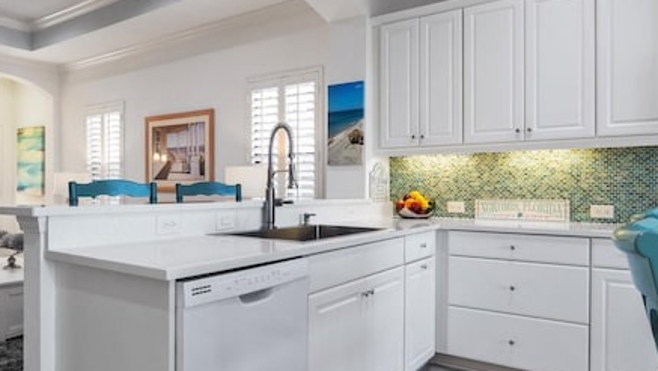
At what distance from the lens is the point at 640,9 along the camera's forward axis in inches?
111

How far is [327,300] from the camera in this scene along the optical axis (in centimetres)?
201

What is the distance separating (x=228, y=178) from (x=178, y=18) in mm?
1837

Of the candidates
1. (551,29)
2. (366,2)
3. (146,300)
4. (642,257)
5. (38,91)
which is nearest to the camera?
(642,257)

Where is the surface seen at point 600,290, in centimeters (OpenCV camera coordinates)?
(146, 57, 267)

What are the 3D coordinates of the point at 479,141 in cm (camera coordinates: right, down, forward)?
(101, -30, 330)

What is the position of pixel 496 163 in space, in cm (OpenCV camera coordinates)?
(121, -16, 356)

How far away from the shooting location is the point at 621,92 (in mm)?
2875

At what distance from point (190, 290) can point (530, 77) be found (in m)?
2.63

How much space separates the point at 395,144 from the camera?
361 cm

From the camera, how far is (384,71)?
143 inches

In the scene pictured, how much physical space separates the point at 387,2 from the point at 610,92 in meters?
1.88

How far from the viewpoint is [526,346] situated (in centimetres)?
285

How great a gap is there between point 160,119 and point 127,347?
4.55 m

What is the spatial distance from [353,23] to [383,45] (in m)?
0.31

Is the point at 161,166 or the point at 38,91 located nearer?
the point at 161,166

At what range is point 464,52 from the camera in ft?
10.9

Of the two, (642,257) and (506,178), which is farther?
(506,178)

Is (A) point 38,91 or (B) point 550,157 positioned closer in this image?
(B) point 550,157

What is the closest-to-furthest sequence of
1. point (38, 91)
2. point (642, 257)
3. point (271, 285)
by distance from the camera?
point (642, 257)
point (271, 285)
point (38, 91)

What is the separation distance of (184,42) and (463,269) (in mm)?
4026

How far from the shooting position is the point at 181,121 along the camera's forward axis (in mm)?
5354

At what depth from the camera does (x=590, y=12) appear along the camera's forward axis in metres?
2.94
